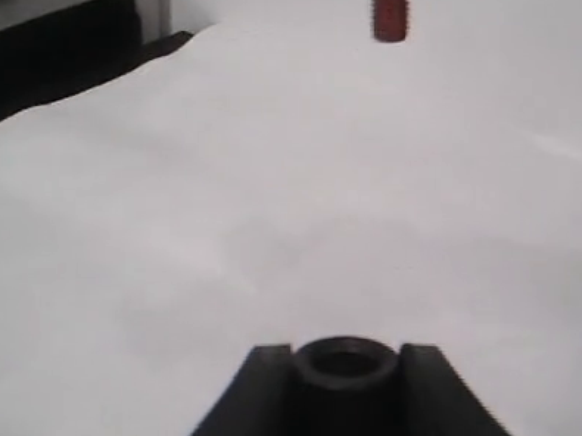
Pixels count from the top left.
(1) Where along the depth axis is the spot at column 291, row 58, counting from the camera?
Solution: Roughly 81.5 centimeters from the viewpoint.
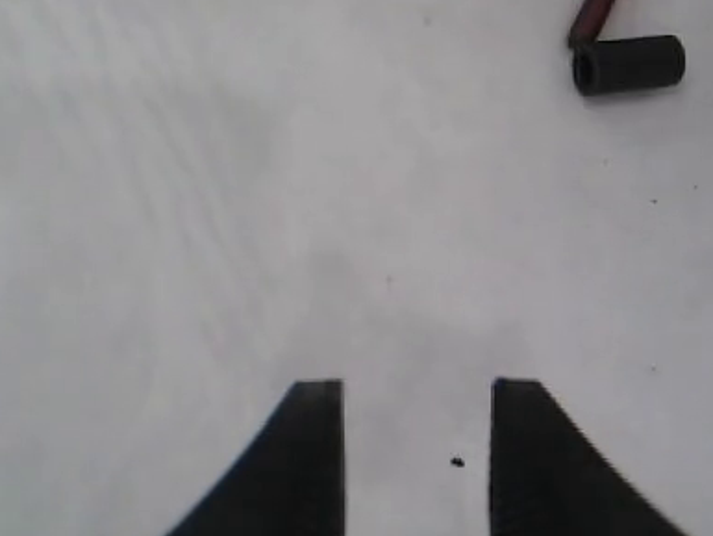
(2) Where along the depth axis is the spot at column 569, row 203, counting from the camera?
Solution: Roughly 27.8 centimeters from the viewpoint.
